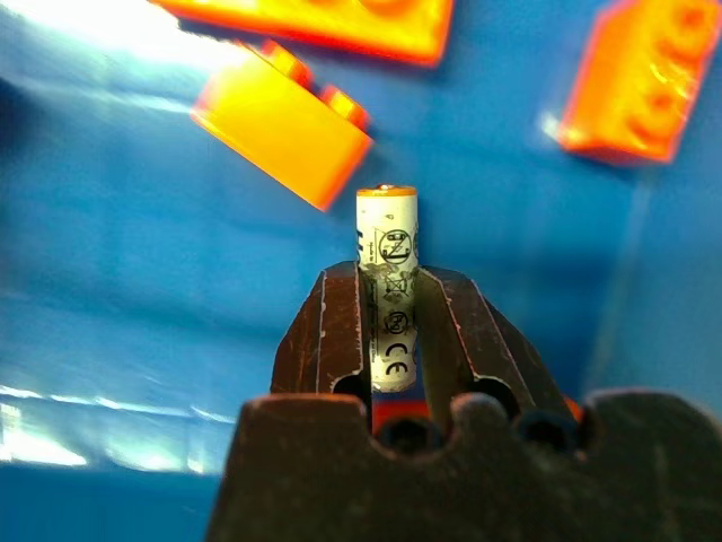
Operator: Find the distance between the spot at column 187, row 373 and the camera. (in cm) Number only.
Robot: 12.6
Operator: Find the distance between the battery near column 388, row 283 and the camera. (in cm) Number only.
Robot: 11.0
Operator: Depth of the spot at column 70, row 340 from the viewer, in cm? Number only.
Robot: 12.2
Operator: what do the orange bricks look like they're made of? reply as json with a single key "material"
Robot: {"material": "plastic"}
Operator: Camera distance of the spot at column 656, row 133, in cm? Number only.
Robot: 9.6
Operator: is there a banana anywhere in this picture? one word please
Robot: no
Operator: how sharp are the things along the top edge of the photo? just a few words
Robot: blurry and out of focus
